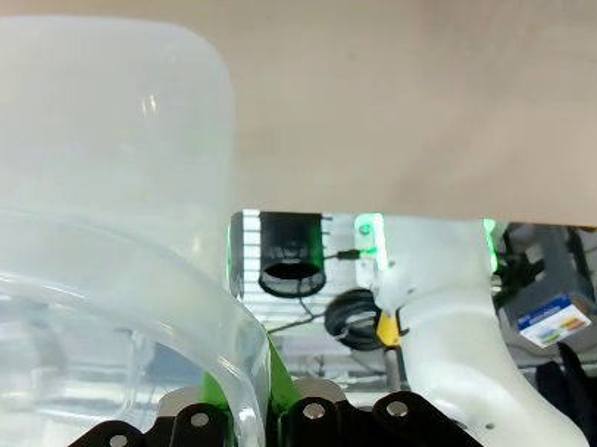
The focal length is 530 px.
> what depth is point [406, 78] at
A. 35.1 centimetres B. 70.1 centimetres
A.
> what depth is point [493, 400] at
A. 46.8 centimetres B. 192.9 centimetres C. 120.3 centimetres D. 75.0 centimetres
A.
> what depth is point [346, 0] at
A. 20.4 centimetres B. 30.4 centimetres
B.
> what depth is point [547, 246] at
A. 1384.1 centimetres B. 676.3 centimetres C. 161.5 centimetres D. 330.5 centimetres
C.
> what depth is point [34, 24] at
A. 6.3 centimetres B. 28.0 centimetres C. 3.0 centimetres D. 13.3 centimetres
B.
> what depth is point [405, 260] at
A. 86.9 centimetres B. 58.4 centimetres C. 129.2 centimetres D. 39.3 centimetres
B.
